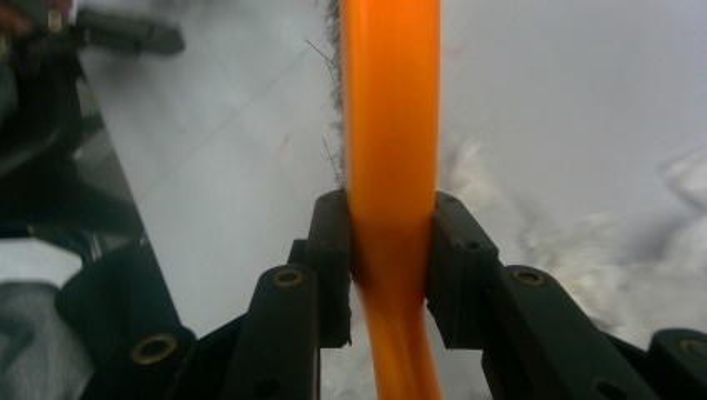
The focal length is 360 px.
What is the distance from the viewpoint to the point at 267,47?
227 mm

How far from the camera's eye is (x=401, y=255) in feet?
0.301

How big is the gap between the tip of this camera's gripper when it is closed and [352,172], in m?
0.027

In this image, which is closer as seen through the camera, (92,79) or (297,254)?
(297,254)

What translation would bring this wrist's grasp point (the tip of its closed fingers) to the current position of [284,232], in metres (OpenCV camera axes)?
(-0.047, 0.010, 0.092)

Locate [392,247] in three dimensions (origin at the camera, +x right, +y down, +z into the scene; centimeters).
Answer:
(1.0, 1.2, 9.2)

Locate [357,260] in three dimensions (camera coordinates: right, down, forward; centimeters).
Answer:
(0.2, 1.6, 9.7)

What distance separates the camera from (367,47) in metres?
0.084

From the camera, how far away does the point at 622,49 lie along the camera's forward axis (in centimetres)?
15.4

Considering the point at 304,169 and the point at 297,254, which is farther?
the point at 304,169

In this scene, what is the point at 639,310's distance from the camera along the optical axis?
0.140 metres

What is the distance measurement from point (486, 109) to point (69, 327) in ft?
1.252

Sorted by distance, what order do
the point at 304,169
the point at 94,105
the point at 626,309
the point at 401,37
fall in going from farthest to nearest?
1. the point at 94,105
2. the point at 304,169
3. the point at 626,309
4. the point at 401,37

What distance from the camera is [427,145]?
0.089 metres

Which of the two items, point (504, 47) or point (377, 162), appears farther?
point (504, 47)

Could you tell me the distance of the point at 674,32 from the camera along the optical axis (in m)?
0.148

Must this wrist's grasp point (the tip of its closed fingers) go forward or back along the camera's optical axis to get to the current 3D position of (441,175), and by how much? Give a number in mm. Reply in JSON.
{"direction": "forward", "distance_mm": 64}

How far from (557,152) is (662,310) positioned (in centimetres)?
7.2

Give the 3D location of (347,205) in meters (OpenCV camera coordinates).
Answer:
(-0.001, 0.001, 0.101)

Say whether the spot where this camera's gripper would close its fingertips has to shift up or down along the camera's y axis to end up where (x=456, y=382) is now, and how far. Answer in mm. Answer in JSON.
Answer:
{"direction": "down", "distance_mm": 73}

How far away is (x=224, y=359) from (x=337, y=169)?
0.141m

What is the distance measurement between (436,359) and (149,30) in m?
0.246

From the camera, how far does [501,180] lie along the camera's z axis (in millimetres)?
165

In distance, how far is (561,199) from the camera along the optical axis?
155mm

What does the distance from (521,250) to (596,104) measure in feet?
0.233

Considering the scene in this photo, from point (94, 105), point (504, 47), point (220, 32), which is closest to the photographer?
point (504, 47)

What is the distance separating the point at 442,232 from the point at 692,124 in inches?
5.13
